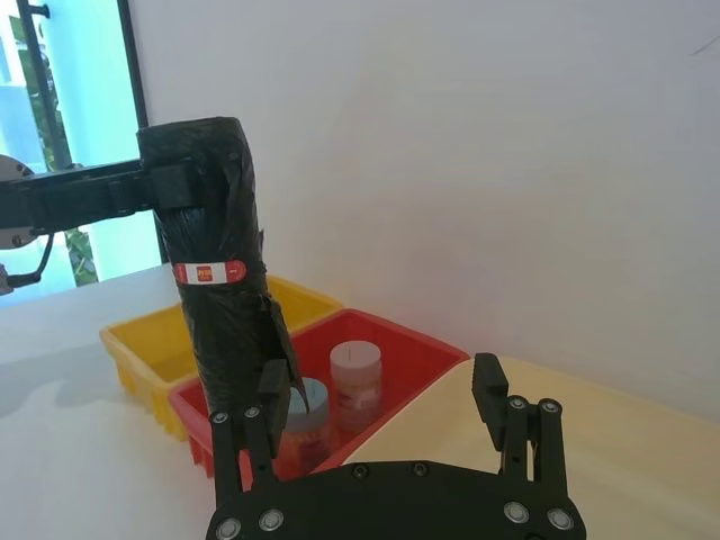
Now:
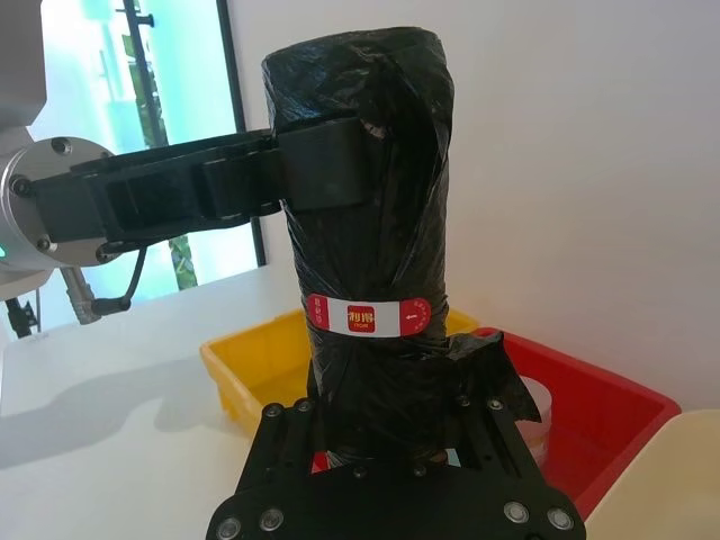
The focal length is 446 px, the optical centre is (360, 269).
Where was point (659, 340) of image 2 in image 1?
[469, 313]
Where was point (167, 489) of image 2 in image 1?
[68, 450]
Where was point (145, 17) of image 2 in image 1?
[40, 7]
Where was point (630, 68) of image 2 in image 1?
[441, 112]
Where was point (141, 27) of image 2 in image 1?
[34, 16]
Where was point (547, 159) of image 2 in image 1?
[392, 175]
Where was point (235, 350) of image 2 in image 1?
[133, 332]
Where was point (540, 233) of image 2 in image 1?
[390, 233]
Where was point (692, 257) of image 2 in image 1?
[484, 251]
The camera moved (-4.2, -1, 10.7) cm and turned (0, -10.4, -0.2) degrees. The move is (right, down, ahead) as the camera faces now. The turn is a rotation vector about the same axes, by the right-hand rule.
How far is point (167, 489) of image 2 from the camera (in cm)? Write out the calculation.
Match in image 1: (68, 450)
Lens distortion: small
With the camera's turn undone = (68, 450) rotated by (0, 10.4, 0.2) degrees = (172, 432)
Disparity in y = 432 − 489 = -57 px
Pixels from centre = 432 − 269 = 163 px
Depth = (focal length × move down − pixels from centre × move ahead) / disparity = (446 × (-1) − 163 × 10.7) / (-57) = (-446 − 1744.1) / (-57) = -2190.1 / (-57) = 38.4 cm
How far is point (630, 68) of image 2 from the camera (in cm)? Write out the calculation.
Match in image 1: (441, 112)
Lens distortion: small
With the camera's turn undone = (441, 112) rotated by (0, 10.4, 0.2) degrees = (529, 104)
Disparity in x = 529 − 630 = -101 px
Pixels from centre = 529 − 360 = 169 px
Depth = (focal length × move right − pixels from centre × move ahead) / disparity = (446 × (-4.2) − 169 × 10.7) / (-101) = (-1873.2 − 1808.3) / (-101) = -3681.5 / (-101) = 36.5 cm
